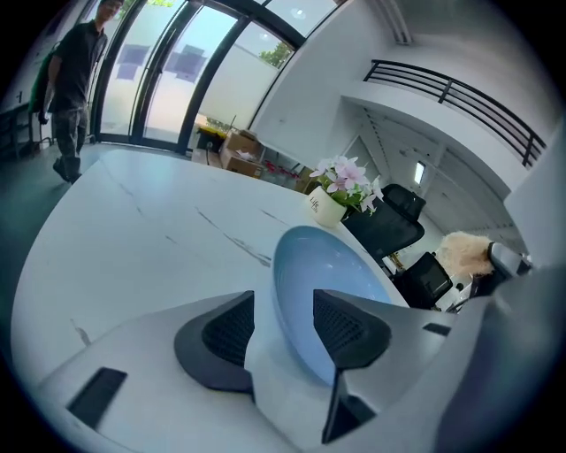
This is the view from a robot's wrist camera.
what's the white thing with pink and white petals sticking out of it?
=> it's a small white pot holding pink and white flowers.
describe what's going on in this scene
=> a gripper is held over a white marbled table with a light blue dish and a pot of flowers on it. behind it is a bright, high-ceilinged room with office chairs, cardboard boxes and an upper level with a black railing. someone in dark clothes is standing or walking near the big glass doors on the left.
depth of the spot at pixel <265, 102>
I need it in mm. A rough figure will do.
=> 1657 millimetres
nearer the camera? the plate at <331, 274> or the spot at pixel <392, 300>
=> the plate at <331, 274>
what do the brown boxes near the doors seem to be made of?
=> cardboard
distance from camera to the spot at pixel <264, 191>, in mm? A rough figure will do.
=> 345 millimetres
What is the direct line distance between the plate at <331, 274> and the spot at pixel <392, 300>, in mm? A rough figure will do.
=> 254 millimetres
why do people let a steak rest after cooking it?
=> resting lets the juices settle so less runs out when you cut into it.
